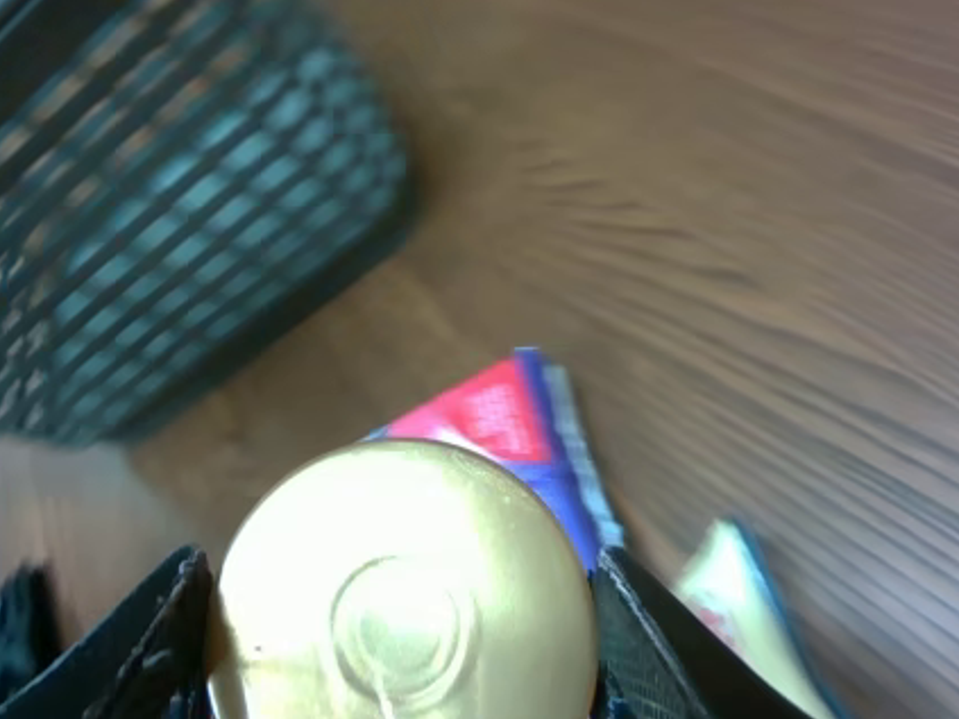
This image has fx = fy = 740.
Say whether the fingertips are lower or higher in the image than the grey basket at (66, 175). lower
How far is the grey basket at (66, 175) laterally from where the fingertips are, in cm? 16.7 left
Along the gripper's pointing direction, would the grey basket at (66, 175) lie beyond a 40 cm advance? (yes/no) no
